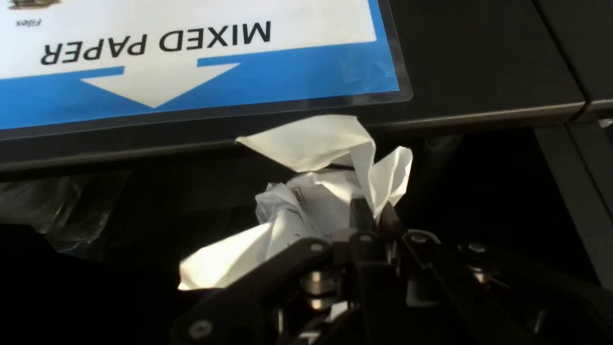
The extra depth of the spot at (192, 201) over the spot at (139, 120) is 383 mm.
The spot at (154, 194) lies at roughly 477 mm from the camera.
The spot at (347, 48) appears at a camera distance of 215 mm.
